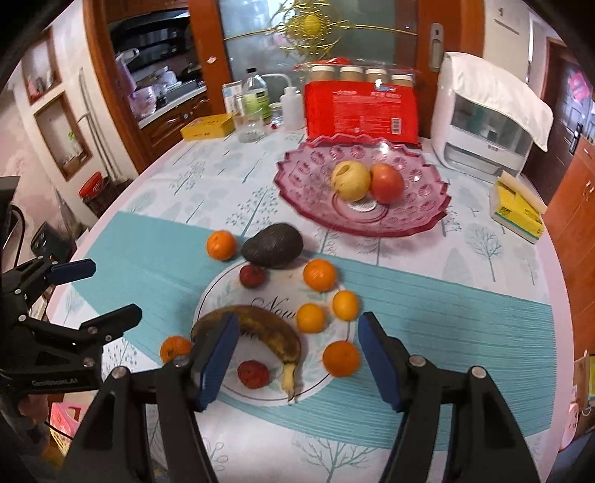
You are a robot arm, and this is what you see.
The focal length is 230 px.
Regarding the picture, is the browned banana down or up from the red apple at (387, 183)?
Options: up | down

down

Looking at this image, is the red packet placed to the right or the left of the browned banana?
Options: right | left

right

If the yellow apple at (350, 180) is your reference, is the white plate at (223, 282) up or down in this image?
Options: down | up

down

